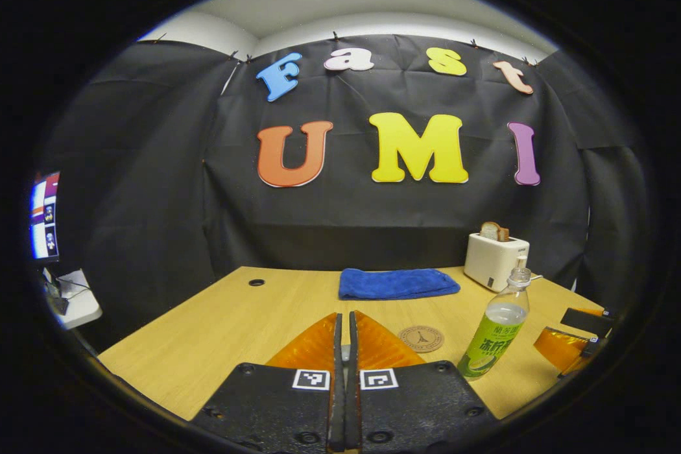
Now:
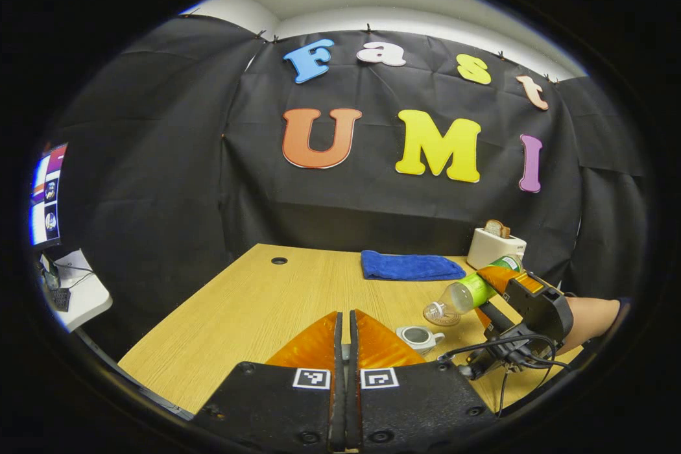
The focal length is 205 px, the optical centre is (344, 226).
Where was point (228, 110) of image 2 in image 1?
[207, 136]
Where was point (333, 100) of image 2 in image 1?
[304, 115]
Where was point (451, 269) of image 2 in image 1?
[441, 283]
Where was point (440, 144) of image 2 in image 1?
[418, 145]
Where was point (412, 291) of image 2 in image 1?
[391, 312]
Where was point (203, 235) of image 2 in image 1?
[190, 259]
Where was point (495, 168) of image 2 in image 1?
[484, 163]
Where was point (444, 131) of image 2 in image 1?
[421, 130]
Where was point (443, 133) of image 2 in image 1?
[420, 133]
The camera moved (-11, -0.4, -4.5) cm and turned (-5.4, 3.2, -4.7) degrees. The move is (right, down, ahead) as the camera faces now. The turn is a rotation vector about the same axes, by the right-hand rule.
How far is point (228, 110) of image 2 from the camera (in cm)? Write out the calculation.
Match in image 1: (207, 136)
Lens distortion: too large to triangulate
Estimated depth ≈ 65.1 cm
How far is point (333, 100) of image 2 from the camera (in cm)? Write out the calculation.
Match in image 1: (304, 115)
Lens distortion: too large to triangulate
Estimated depth ≈ 68.8 cm
